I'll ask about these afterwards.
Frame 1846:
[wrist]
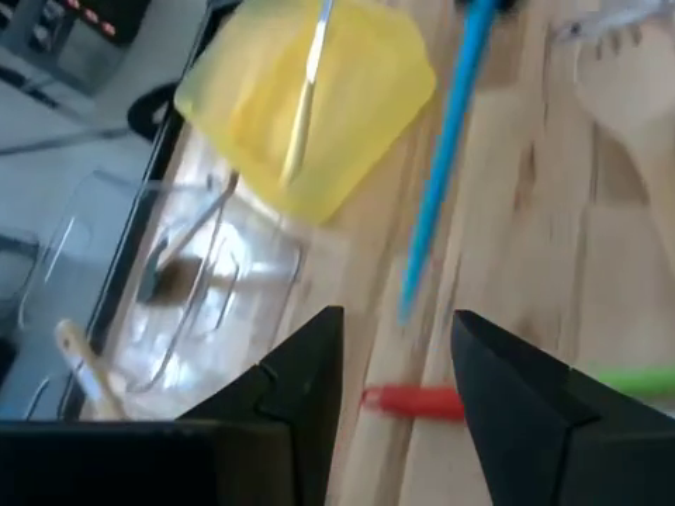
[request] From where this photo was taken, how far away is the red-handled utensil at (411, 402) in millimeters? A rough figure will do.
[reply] 301 mm.
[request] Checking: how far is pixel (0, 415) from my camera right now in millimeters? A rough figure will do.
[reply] 2385 mm.
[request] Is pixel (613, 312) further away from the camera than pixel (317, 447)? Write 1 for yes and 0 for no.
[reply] 1
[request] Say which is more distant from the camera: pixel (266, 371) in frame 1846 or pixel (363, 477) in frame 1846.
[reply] Pixel (363, 477) in frame 1846.
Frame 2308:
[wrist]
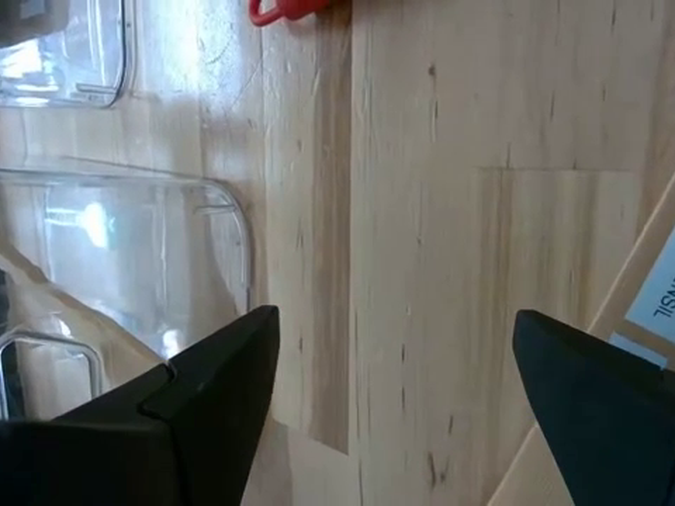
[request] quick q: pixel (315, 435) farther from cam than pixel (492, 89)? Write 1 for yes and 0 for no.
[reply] 1
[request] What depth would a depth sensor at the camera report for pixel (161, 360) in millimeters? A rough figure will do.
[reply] 219 mm.
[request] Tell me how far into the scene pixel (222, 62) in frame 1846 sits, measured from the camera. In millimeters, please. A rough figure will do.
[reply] 525 mm.
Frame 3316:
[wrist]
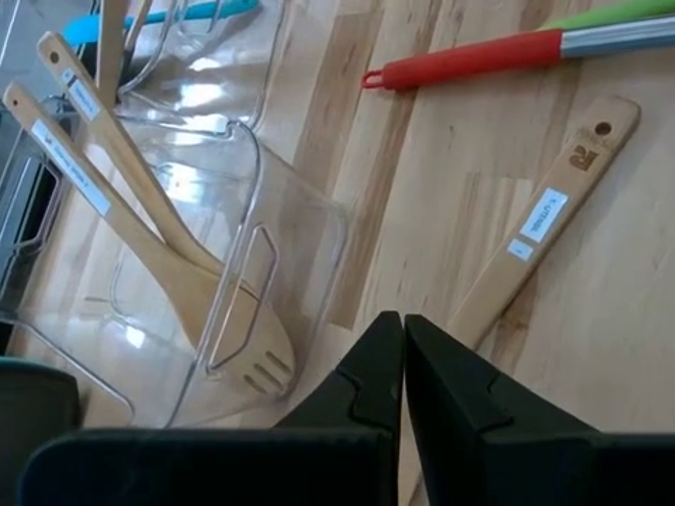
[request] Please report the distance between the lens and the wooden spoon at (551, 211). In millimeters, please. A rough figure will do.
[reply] 240 mm.
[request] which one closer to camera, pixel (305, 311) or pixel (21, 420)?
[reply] Pixel (305, 311).
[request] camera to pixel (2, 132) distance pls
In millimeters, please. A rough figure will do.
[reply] 2758 mm.
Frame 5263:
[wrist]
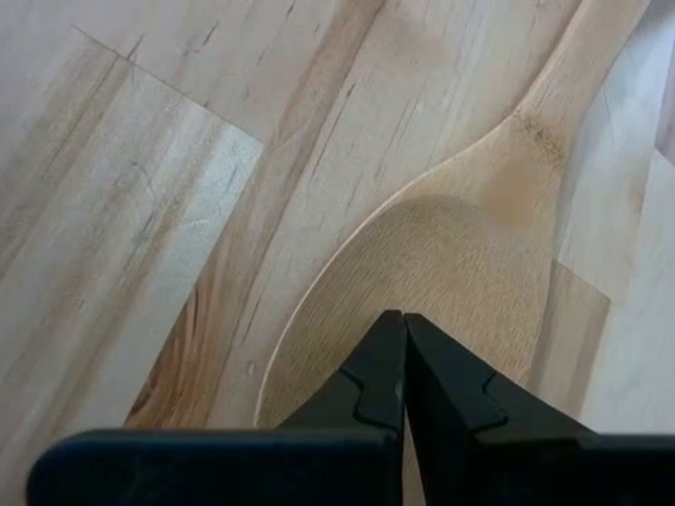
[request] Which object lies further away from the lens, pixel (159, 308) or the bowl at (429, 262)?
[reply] The bowl at (429, 262).
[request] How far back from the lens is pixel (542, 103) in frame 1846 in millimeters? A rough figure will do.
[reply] 345 mm.
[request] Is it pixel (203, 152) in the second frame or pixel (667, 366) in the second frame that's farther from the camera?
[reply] Pixel (203, 152) in the second frame.
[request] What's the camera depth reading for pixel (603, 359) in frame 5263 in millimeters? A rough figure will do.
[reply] 145 mm.
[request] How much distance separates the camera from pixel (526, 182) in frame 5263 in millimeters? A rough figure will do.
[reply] 136 mm.
